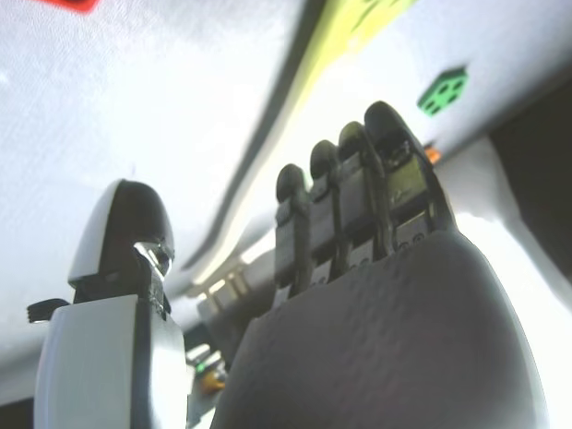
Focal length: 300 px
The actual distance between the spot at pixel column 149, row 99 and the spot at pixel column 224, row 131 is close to 5 centimetres.
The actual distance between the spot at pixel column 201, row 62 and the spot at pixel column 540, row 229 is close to 52 centimetres.
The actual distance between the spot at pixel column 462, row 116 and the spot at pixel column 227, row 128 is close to 30 centimetres.
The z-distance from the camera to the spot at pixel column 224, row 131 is 21 centimetres.
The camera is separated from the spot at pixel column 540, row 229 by 44 centimetres.
